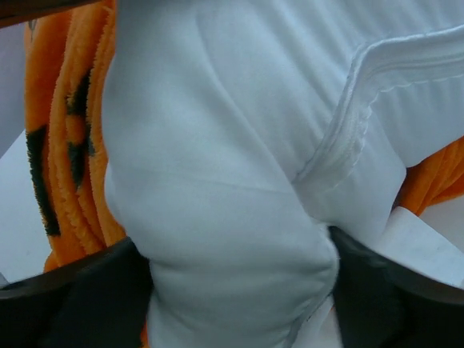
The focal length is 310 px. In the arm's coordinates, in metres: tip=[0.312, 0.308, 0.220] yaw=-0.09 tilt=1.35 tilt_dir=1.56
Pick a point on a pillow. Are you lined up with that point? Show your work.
Pillow: at (240, 160)
Where the gripper would land if lowered vertically: (242, 230)
Gap right in the picture ≈ 0.020 m
Gap up in the picture ≈ 0.003 m
Picture right, in the arm's axes = (cos(yaw), sin(yaw)) = (cos(-0.09), sin(-0.09)) = (0.996, -0.090)
Picture up, in the arm's axes = (-sin(yaw), cos(yaw)) = (0.090, 0.996)
Move = gap right * picture right + gap up * picture up = 0.020 * (0.996, -0.090) + 0.003 * (0.090, 0.996) = (0.020, 0.001) m
New position = tip + move = (0.312, 0.308) + (0.020, 0.001) = (0.332, 0.309) m
Length of the move = sqrt(0.020^2 + 0.001^2) = 0.02002 m
Lined up (within 0.02 m)? 0.02002 >= 0.02, so no
